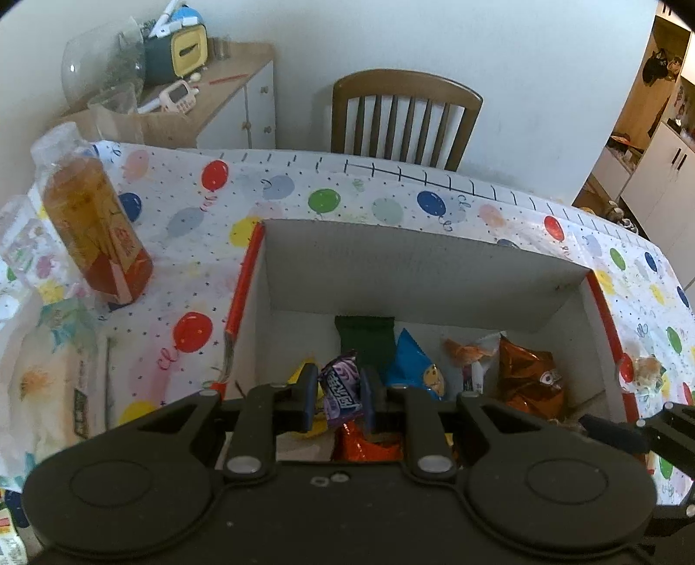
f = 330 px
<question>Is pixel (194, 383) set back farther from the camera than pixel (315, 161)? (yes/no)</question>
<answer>No.</answer>
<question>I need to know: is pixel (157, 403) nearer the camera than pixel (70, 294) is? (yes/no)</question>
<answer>Yes.</answer>
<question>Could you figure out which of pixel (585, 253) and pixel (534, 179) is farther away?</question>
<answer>Pixel (534, 179).</answer>
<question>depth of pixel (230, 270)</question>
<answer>About 31.1 cm.</answer>
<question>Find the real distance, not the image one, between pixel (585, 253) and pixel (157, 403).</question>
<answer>About 57.1 cm.</answer>
